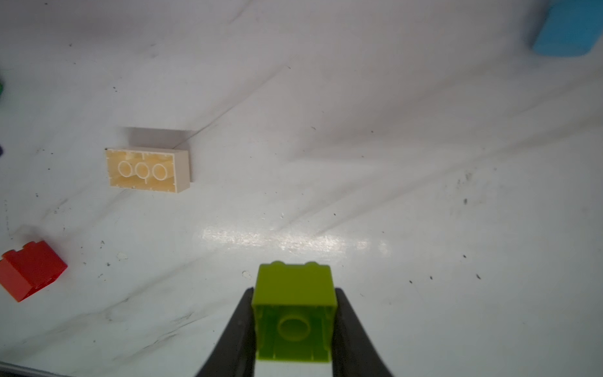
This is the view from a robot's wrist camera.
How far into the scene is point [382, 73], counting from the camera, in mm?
160
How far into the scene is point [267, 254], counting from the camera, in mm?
207
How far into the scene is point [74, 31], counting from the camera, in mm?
171
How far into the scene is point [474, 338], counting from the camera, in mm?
208
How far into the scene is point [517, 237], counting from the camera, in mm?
181
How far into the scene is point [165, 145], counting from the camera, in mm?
189
